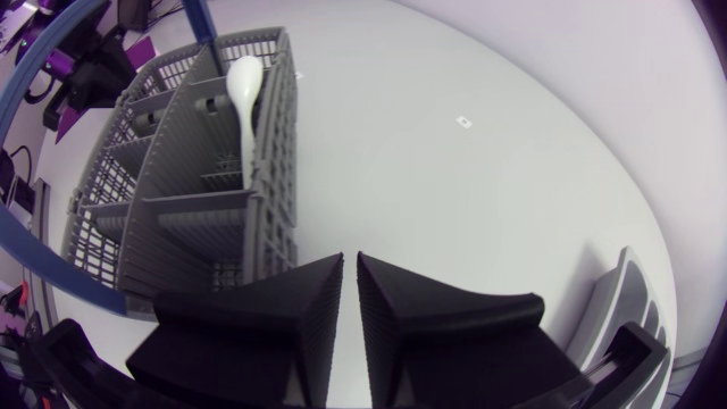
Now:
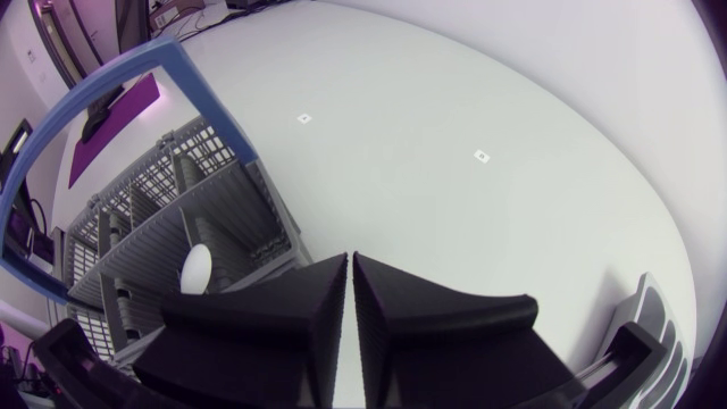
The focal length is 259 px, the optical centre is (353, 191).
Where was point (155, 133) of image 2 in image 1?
hidden
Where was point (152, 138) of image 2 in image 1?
hidden
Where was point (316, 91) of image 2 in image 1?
[308, 54]
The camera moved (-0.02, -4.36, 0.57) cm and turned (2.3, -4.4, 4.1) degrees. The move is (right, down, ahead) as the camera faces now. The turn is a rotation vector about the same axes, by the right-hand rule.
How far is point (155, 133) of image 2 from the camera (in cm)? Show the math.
Same point in image 1: hidden, so can't triangulate
Depth ≈ 36.7 cm
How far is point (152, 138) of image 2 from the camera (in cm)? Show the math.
Same point in image 1: hidden, so can't triangulate
Depth ≈ 36.1 cm
